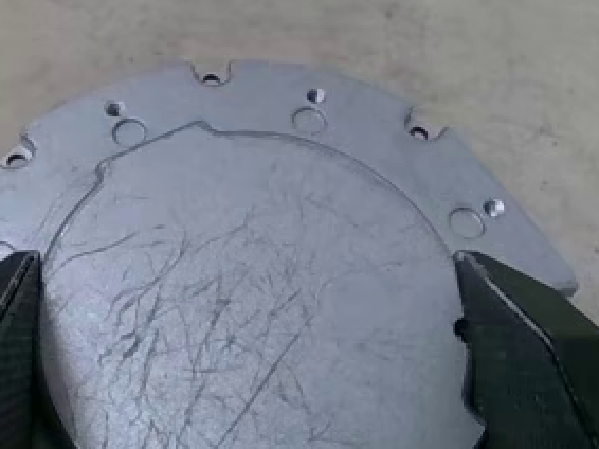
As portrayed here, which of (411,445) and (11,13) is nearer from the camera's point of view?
(411,445)

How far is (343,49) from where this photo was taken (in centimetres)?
17.3

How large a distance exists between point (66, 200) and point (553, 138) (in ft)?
0.326

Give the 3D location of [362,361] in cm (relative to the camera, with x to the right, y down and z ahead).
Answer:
(0.7, 1.6, 10.2)

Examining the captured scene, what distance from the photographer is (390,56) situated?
174 millimetres

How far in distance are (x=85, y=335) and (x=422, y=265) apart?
0.043m

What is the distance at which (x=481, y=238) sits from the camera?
0.116 meters

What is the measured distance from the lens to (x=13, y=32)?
0.163 m

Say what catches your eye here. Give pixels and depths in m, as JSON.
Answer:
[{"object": "round silver lid", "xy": [252, 358], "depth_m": 0.100}]

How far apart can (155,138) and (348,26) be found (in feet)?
0.243

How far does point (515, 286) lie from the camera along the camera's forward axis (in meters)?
0.102

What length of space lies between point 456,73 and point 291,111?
2.51 inches

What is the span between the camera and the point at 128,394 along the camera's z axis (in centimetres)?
9.5

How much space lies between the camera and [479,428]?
0.328 ft

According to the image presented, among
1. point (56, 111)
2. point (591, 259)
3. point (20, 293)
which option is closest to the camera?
point (20, 293)

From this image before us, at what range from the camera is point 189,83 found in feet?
0.400

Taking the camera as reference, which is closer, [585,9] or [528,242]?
[528,242]

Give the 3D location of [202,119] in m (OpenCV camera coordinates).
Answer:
(-0.014, -0.015, 0.118)
